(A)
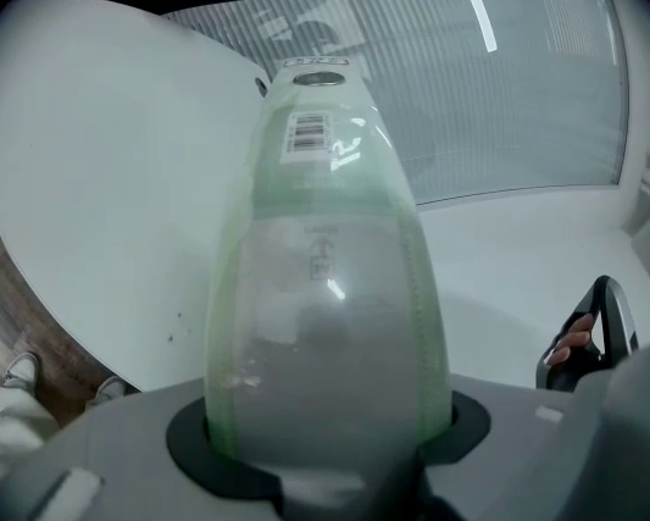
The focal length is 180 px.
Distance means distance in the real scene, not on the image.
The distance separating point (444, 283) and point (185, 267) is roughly 678 millimeters.
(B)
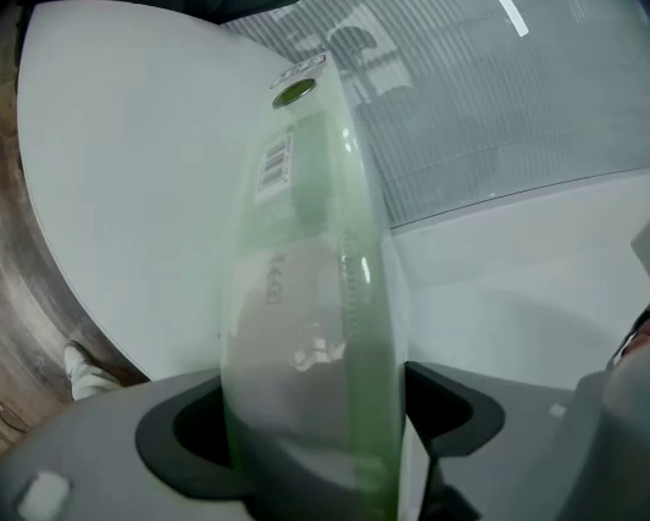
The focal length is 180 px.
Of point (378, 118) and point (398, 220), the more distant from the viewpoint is point (398, 220).
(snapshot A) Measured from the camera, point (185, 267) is 152 millimeters away.
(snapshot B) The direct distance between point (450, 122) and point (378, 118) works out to 204 millimeters.
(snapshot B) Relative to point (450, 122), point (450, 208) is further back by 132 millimeters.
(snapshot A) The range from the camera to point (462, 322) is 458 millimeters.
